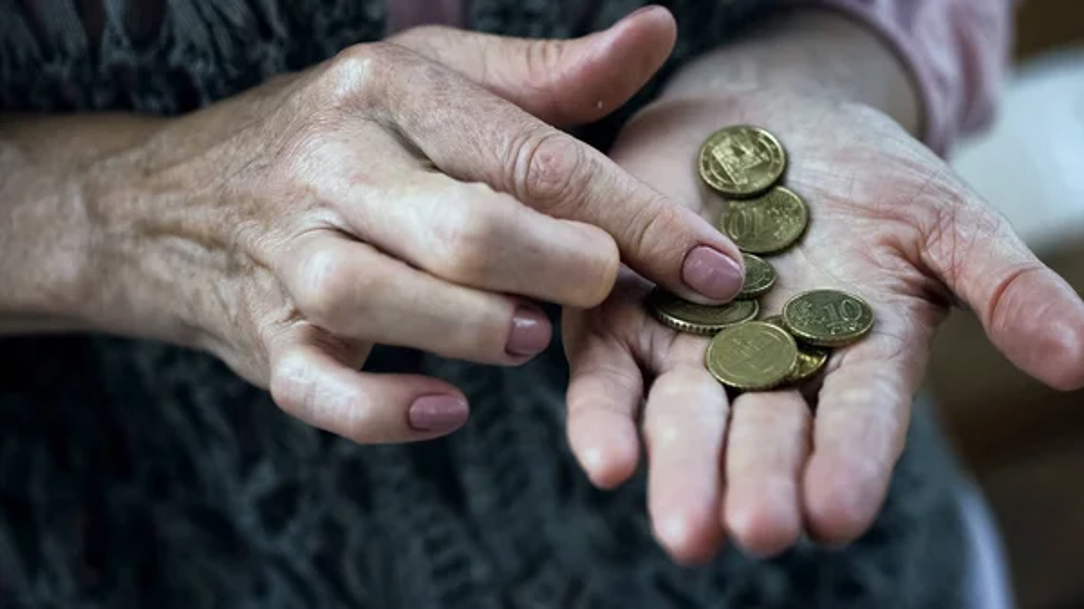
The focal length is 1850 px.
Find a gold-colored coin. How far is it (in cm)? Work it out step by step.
Location: (698, 313)
Endpoints: (647, 308), (754, 317)
Size in the image = sqrt((754 - 647)^2 + (317 - 308)^2) = 107 px
True size: about 2.4 cm
Distance from the camera = focal length * true size / size in the image = 1850 * 2.4 / 107 = 41.5 cm
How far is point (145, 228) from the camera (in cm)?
44.4
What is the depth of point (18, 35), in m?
0.459
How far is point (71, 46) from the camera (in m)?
0.459
